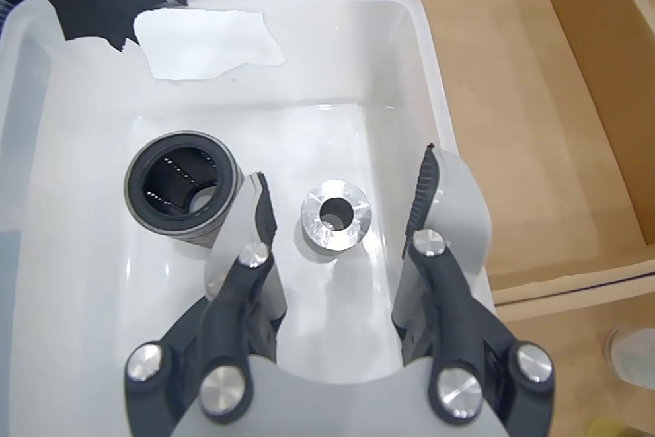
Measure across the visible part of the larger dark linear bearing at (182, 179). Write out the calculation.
Physical span ≈ 5.1 cm
Edges: (158, 233), (204, 134)
Span in pixels = √((204 − 158)² + (233 − 134)²) = 109 px
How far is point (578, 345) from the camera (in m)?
0.212
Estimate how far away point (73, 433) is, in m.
0.160
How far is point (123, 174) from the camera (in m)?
0.210
